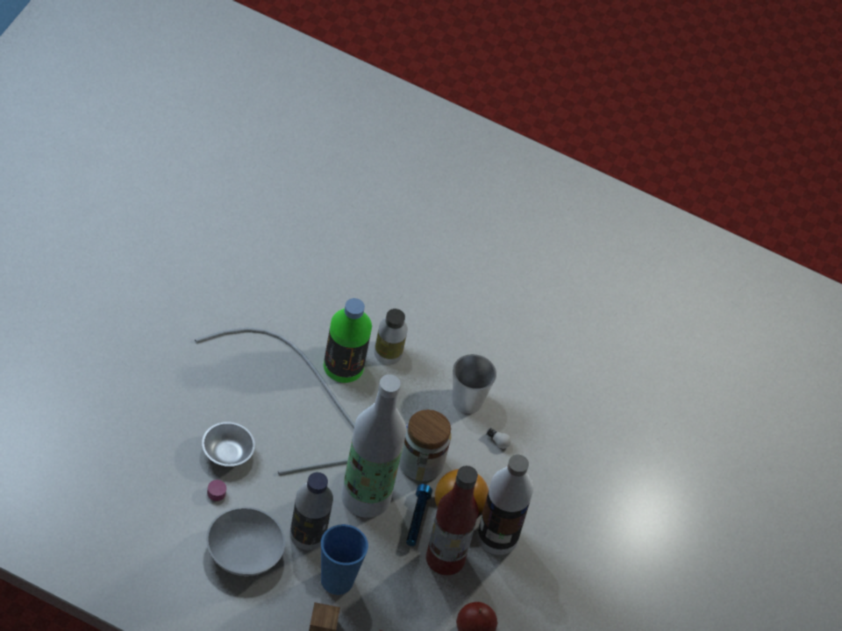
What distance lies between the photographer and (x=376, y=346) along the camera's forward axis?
14.426 ft

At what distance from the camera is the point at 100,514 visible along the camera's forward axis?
4.180 metres

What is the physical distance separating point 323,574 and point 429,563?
17.2cm

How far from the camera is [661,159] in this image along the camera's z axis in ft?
19.538

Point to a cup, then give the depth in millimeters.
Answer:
[472,382], 4388 millimeters

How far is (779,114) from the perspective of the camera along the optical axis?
6.075 metres

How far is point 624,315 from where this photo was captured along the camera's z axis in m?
4.531

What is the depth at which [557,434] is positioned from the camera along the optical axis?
437.5 centimetres

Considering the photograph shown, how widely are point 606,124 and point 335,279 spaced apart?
1624 millimetres

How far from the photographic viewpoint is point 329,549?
13.557ft

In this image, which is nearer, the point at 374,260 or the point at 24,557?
the point at 24,557

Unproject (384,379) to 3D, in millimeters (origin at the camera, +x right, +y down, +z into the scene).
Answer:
(-52, 91, 4023)

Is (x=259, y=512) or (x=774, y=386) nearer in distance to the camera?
(x=259, y=512)

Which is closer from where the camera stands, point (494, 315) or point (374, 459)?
point (374, 459)

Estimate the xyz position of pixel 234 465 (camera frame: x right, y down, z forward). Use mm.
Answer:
(-281, 227, 4231)

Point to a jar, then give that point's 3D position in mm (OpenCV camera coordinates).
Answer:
(425, 445), at (7, 195, 4211)

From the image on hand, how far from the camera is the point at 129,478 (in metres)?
4.224

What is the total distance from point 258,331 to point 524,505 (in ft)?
1.828

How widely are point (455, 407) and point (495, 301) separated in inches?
8.84
